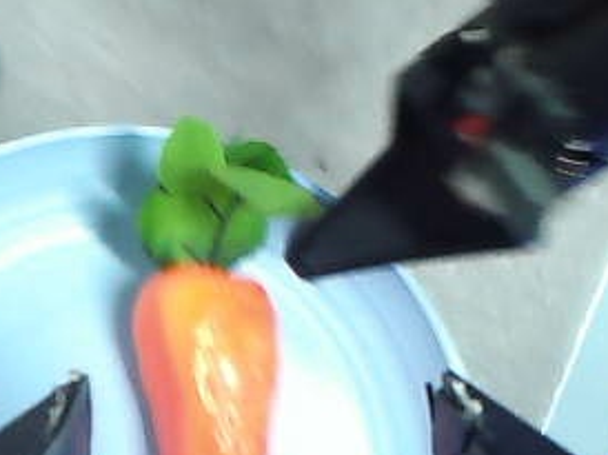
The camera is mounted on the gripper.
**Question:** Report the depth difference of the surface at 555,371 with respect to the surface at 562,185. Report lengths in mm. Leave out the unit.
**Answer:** 137

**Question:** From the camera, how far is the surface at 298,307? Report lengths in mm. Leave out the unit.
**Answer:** 364

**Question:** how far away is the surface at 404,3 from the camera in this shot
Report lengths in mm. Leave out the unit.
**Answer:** 477

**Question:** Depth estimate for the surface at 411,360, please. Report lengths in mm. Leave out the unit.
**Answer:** 356

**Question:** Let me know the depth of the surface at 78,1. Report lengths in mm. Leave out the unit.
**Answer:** 412

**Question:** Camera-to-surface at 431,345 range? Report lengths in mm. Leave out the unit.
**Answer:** 353

